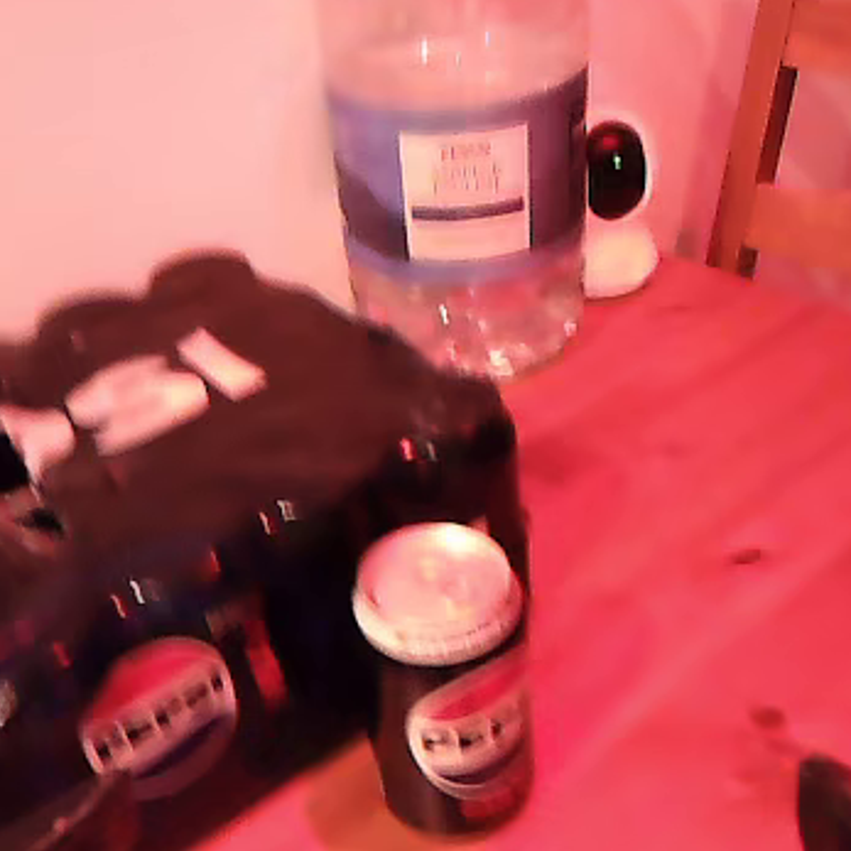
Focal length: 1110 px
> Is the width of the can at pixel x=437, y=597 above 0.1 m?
No.
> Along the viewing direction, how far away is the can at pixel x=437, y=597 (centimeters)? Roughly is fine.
39 cm.
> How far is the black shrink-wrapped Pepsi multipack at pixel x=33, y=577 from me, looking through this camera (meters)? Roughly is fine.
0.40 m.
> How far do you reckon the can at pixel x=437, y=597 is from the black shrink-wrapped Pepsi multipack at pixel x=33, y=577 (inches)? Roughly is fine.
6 in.
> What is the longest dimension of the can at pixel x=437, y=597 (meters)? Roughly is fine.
0.12 m.
